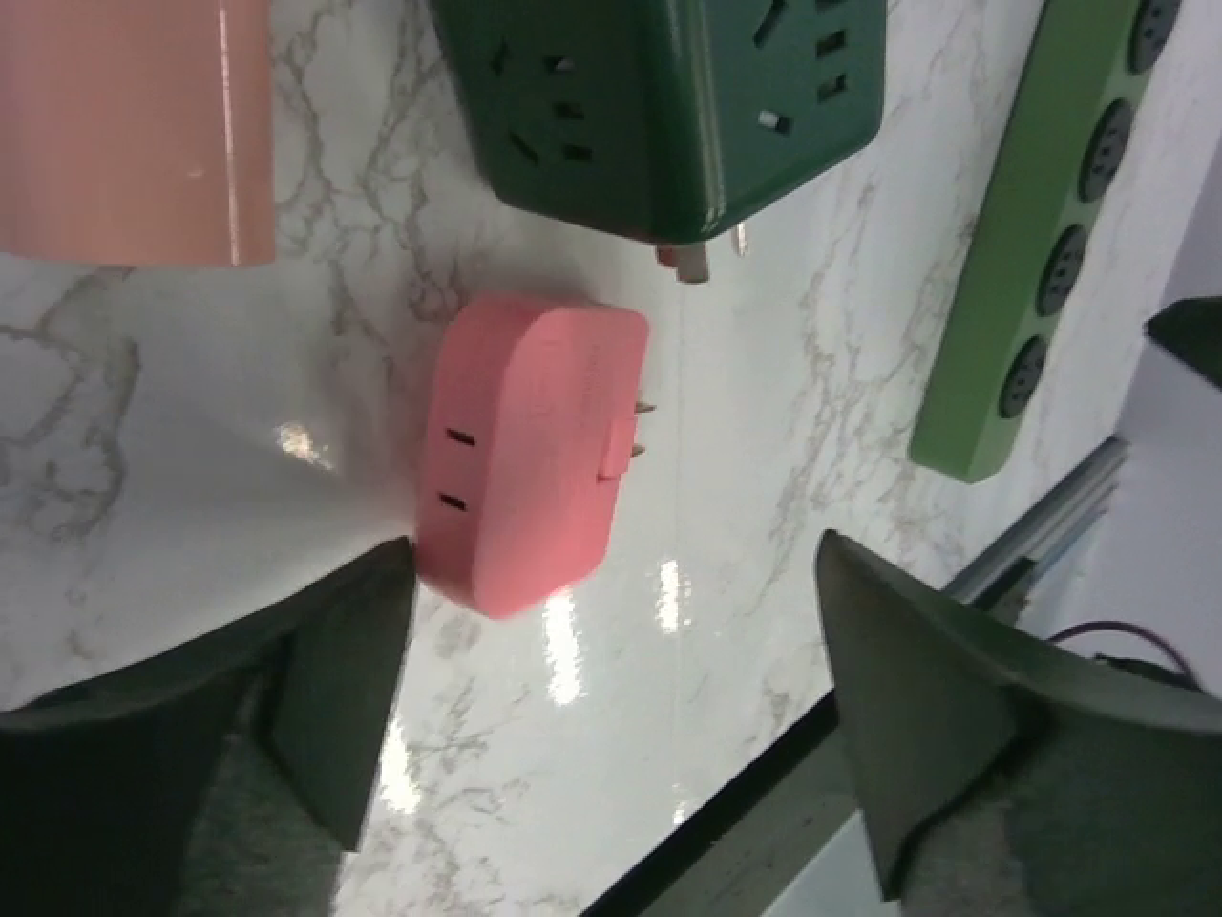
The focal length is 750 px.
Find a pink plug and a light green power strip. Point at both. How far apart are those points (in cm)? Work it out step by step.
Pink plug: at (526, 449), depth: about 14.1 cm
Light green power strip: at (1032, 251), depth: about 28.5 cm
Difference across the image: about 19.2 cm
Depth difference = 28.5 - 14.1 = 14.4 cm
Straight-line distance = sqrt(difference across the image^2 + depth difference^2) = sqrt(19.2^2 + 14.4^2) = 24.0 cm
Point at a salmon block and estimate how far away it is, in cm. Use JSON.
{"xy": [125, 125], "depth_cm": 7.2}
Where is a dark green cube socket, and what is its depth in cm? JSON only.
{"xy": [659, 106], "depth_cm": 10.0}
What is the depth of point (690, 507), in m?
0.237
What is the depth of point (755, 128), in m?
0.108
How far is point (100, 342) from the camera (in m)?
0.113
